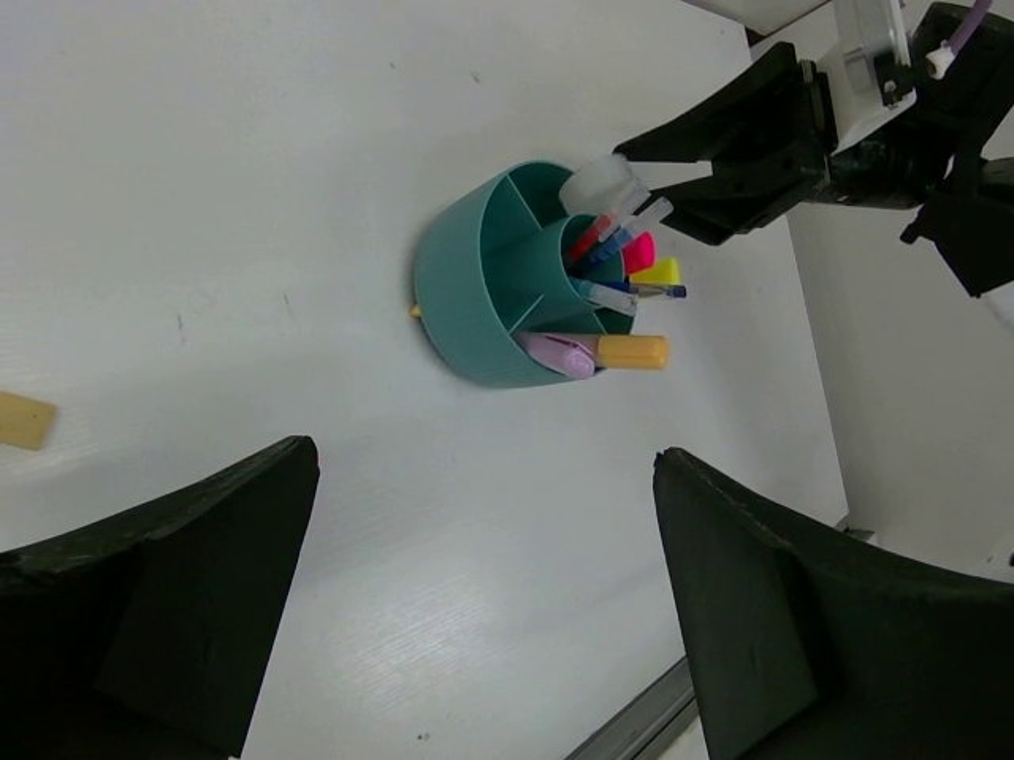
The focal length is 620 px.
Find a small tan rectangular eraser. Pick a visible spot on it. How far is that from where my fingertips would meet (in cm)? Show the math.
Where the fingertips would meet: pixel (481, 455), depth ≈ 14.9 cm
Small tan rectangular eraser: pixel (26, 420), depth ≈ 28.7 cm
Ahead = object depth - fingertip depth = 28.7 - 14.9 = 13.8 cm
Right of the fingertips ≈ -21.9 cm
Down from the fingertips ≈ 0.0 cm
Distance = √(ahead² + right² + down²) = √(13.8² + (-21.9)² + 0.0²) = 25.9 cm
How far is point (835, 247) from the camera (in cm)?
87.1
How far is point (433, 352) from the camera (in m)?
0.452
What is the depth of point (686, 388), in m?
0.653
